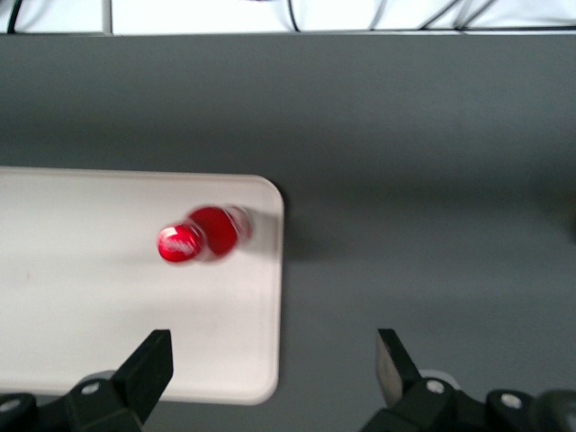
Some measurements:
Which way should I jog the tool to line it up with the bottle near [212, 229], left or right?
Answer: left
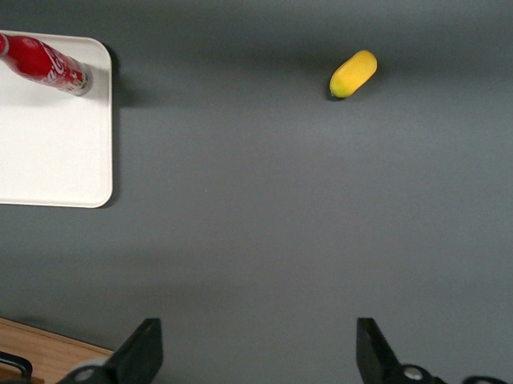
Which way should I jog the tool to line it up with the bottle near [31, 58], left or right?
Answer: left
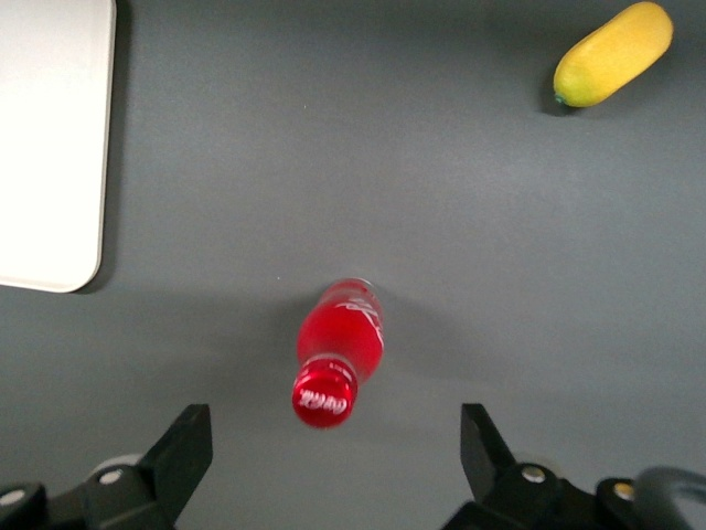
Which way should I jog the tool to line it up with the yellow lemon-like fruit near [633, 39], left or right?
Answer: right
